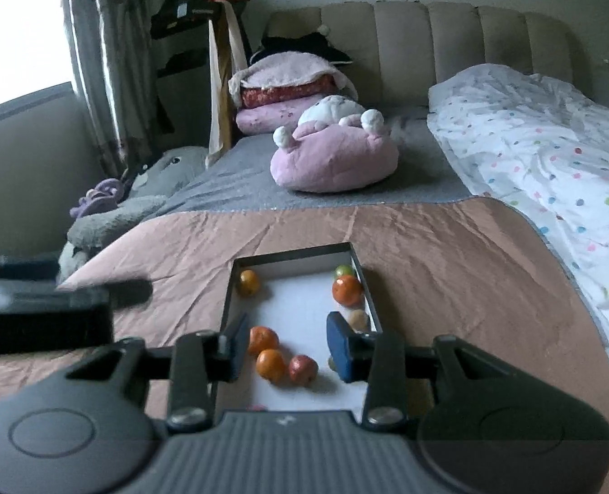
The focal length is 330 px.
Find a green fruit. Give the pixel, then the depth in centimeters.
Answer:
(343, 271), 47.1 centimeters

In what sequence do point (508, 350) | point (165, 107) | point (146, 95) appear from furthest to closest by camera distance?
1. point (165, 107)
2. point (146, 95)
3. point (508, 350)

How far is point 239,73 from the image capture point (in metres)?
1.330

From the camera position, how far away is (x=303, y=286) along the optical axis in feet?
1.604

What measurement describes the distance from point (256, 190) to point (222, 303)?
44.2 centimetres

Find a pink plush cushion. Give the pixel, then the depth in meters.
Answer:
[334, 156], 0.705 meters

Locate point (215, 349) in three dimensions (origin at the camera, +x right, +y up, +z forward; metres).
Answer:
(-0.026, -0.031, 0.093)

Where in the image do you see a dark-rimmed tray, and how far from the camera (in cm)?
(230, 303), 44.1 cm

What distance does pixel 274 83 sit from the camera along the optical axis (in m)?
1.270

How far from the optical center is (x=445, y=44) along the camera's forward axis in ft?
5.141

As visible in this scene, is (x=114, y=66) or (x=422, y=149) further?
(x=114, y=66)

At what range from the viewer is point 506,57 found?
1493 mm

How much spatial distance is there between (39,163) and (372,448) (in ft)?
5.527

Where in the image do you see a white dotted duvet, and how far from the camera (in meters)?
(553,150), 0.606 meters

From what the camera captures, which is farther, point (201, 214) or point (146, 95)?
point (146, 95)

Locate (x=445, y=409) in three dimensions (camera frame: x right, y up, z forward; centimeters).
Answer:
(2.8, -3.2, 5.6)

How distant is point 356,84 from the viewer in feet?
5.817

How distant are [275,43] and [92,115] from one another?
1.067 metres

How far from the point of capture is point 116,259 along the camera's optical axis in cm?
60.3

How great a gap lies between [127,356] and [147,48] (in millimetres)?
2096

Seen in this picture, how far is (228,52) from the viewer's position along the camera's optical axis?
4.488 feet

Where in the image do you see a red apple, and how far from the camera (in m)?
[302,368], 0.332 m
